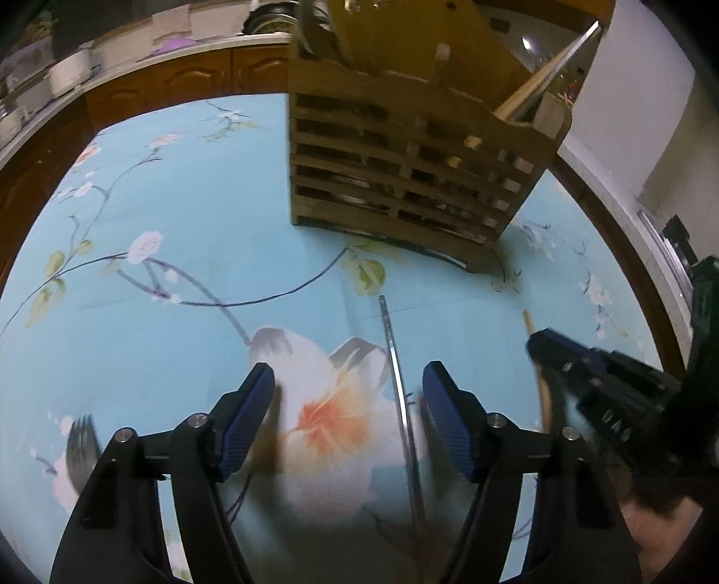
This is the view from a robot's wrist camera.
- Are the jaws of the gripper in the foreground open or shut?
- The jaws of the gripper are open.
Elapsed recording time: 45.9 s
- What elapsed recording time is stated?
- 45.9 seconds
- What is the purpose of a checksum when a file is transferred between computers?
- A checksum helps to verify that the file was not altered or corrupted during the transfer.
- Out of the point at <431, 257> and the metal chopstick at <397, 382>, which one is the farther away?
- The point at <431, 257>
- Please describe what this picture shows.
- A black two-fingered gripper is positioned over a table with a light blue floral covering, on which there are a fork, thin sticks and a slatted wooden holder containing utensils.
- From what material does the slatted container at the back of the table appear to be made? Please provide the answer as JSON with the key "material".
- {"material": "wood"}
